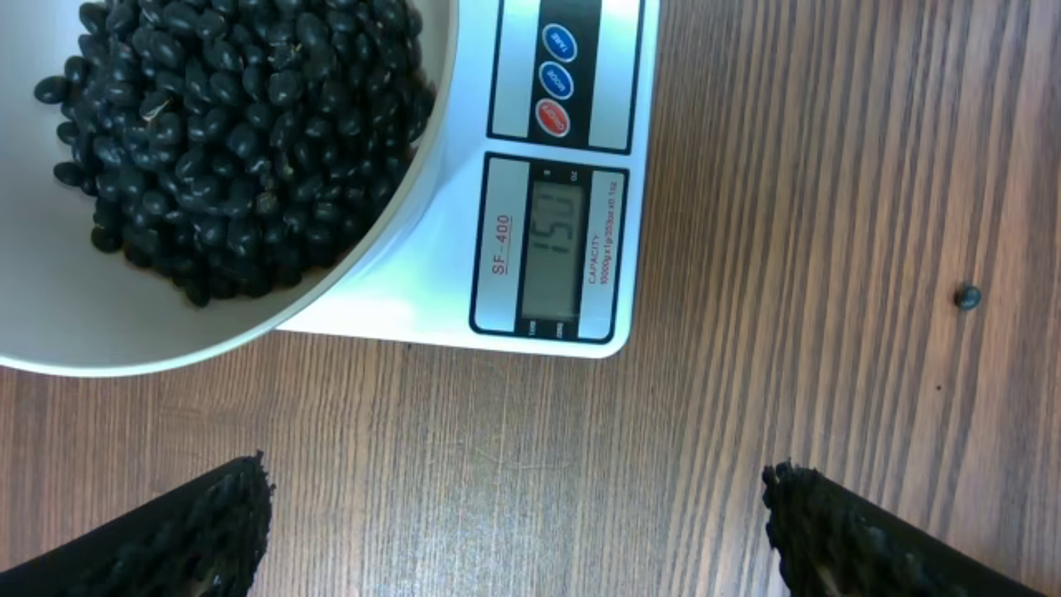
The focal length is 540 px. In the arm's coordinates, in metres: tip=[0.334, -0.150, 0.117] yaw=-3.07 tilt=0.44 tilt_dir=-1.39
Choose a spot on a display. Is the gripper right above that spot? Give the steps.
Display: pixel (551, 279)
Where the gripper would land: (546, 378)
Gap right in the image ≈ 0.002 m
Gap up in the image ≈ 0.041 m
Image right, in the arm's axes = (cos(yaw), sin(yaw)) = (cos(-3.07), sin(-3.07)) = (-0.997, -0.072)
Image up, in the arm's axes = (-sin(yaw), cos(yaw)) = (0.072, -0.997)
Move = gap right × image right + gap up × image up = 0.002 × (-0.997, -0.072) + 0.041 × (0.072, -0.997) = (0.001, -0.041) m
New position = tip + move = (0.334, -0.150) + (0.001, -0.041) = (0.335, -0.191) m
Length of the move = √(0.001² + (-0.041)²) = 0.041 m
Lined up (within 0.02 m)? 0.041 ≥ 0.02, so no
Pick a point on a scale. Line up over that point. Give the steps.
Scale: pixel (506, 279)
Where the gripper would land: (546, 378)
Gap right in the image ≈ -0.015 m
Gap up in the image ≈ 0.040 m
Image right, in the arm's axes = (cos(yaw), sin(yaw)) = (cos(-3.07), sin(-3.07)) = (-0.997, -0.072)
Image up, in the arm's axes = (-sin(yaw), cos(yaw)) = (0.072, -0.997)
Move = gap right × image right + gap up × image up = -0.015 × (-0.997, -0.072) + 0.040 × (0.072, -0.997) = (0.018, -0.039) m
New position = tip + move = (0.334, -0.150) + (0.018, -0.039) = (0.352, -0.189) m
Length of the move = √(0.018² + (-0.039)²) = 0.043 m
Lined up already (within 0.02 m)? 0.043 ≥ 0.02, so no
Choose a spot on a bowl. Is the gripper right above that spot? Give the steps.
Bowl: pixel (96, 320)
Where the gripper would land: (546, 378)
Gap right in the image ≈ -0.124 m
Gap up in the image ≈ 0.026 m
Image right, in the arm's axes = (cos(yaw), sin(yaw)) = (cos(-3.07), sin(-3.07)) = (-0.997, -0.072)
Image up, in the arm's axes = (-sin(yaw), cos(yaw)) = (0.072, -0.997)
Move = gap right × image right + gap up × image up = -0.124 × (-0.997, -0.072) + 0.026 × (0.072, -0.997) = (0.126, -0.017) m
New position = tip + move = (0.334, -0.150) + (0.126, -0.017) = (0.460, -0.167) m
Length of the move = √(0.126² + (-0.017)²) = 0.127 m
Lined up (within 0.02 m)? 0.127 ≥ 0.02, so no
